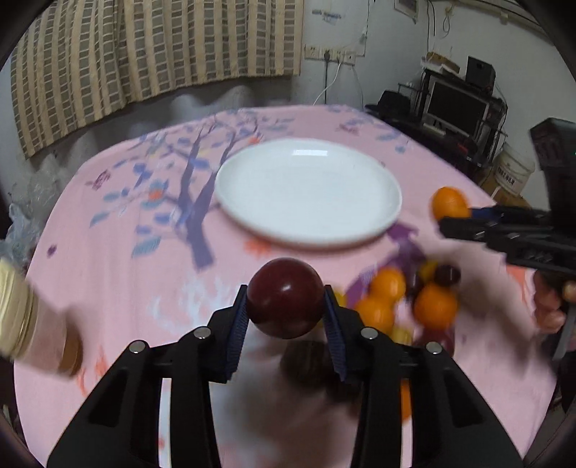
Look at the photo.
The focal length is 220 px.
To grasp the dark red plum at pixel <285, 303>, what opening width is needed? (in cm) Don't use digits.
Four centimetres.
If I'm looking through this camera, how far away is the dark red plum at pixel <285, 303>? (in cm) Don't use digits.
Nine centimetres.
